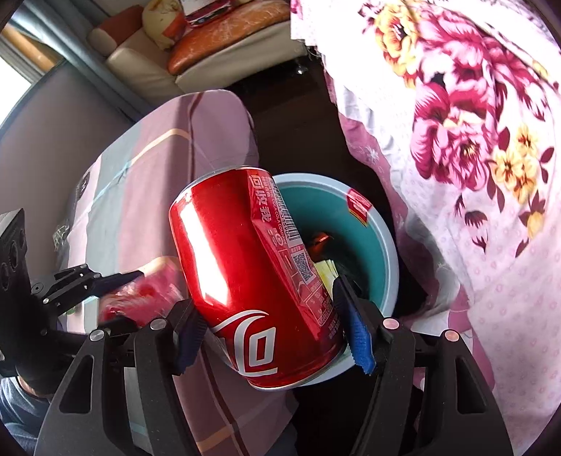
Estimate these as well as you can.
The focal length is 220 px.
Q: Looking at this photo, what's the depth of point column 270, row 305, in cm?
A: 8.4
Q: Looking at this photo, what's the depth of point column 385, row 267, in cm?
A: 20.1
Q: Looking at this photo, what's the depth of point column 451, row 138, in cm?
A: 13.7
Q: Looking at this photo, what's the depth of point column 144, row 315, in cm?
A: 12.7
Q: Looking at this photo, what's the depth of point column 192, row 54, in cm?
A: 72.6
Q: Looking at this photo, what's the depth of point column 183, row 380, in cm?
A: 16.9
